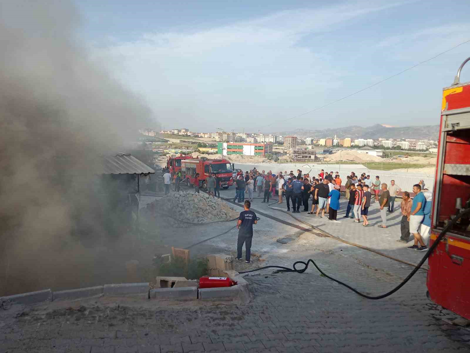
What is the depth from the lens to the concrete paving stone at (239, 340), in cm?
395.9
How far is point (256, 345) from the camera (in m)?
3.859
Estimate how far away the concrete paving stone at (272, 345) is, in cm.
392.2
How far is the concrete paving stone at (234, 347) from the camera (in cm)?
380.9
